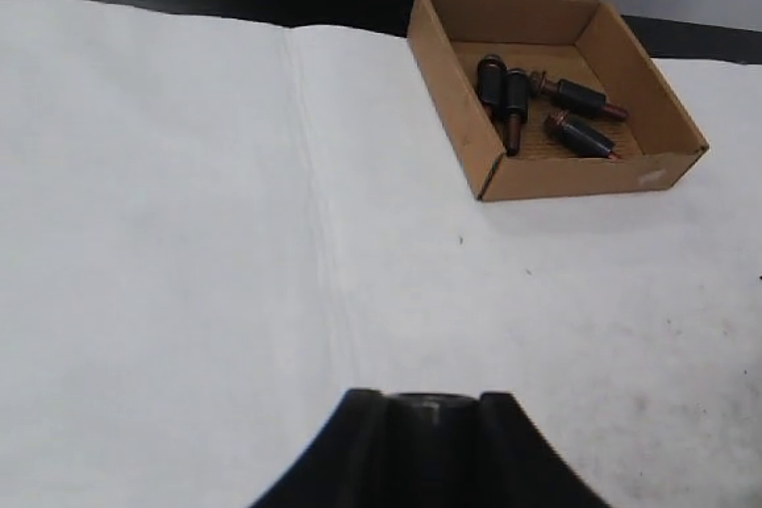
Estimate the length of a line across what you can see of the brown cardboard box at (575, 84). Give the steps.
Real span ≈ 16.2 cm
Edge pixels: (430, 94), (664, 79)
Apparent span = √((664 − 430)² + (94 − 79)²) = 234 px
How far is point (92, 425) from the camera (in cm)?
25.5
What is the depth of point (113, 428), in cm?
25.6
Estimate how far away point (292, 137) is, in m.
0.37
